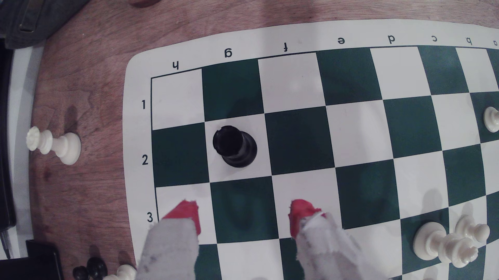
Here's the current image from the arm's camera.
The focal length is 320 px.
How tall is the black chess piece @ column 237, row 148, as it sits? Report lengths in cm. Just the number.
3.3
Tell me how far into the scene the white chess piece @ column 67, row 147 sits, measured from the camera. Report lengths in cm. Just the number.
19.2
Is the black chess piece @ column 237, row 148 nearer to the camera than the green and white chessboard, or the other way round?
black chess piece
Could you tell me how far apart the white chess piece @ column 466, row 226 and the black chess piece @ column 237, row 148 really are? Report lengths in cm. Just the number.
15.0
